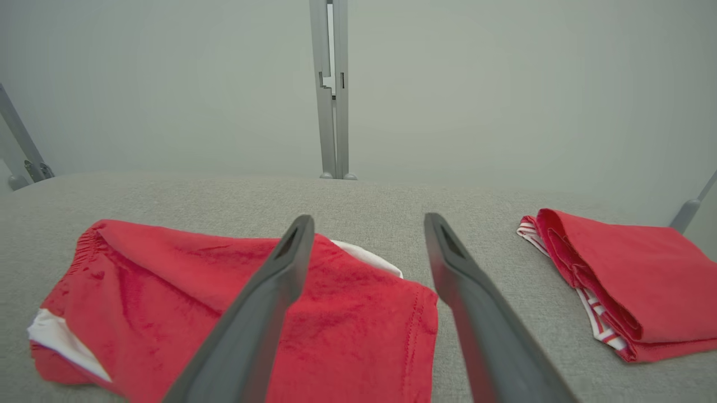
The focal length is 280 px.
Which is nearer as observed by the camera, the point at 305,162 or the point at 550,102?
the point at 550,102

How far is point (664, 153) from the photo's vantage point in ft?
2.105

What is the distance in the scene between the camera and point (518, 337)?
60 mm

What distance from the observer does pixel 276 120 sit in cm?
72.8

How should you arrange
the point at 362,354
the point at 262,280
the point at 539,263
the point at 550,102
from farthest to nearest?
the point at 550,102 → the point at 539,263 → the point at 362,354 → the point at 262,280

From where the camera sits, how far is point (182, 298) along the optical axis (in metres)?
0.206

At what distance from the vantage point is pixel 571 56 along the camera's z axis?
0.576 metres

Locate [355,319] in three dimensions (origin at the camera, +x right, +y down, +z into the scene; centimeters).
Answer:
(-0.1, 8.2, 18.9)

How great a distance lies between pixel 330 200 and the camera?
1.307 ft

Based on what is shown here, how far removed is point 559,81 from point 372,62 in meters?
0.417

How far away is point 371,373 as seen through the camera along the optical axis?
0.167m

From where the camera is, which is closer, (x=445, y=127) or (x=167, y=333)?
(x=167, y=333)

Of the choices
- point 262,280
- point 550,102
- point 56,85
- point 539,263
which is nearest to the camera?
point 262,280

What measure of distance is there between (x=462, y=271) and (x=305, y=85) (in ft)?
2.250

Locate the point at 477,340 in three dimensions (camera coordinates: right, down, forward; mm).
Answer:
(28, 32, 64)

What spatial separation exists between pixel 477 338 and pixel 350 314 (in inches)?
5.50

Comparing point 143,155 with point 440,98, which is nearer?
point 440,98

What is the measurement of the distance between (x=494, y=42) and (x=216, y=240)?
0.655 metres

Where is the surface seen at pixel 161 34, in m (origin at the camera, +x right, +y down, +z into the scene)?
(-0.476, -0.402, 0.657)

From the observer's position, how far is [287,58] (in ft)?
2.132

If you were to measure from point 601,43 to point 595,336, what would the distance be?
0.638 metres

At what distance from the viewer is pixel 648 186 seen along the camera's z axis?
686mm

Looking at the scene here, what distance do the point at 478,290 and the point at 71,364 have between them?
10.28 inches
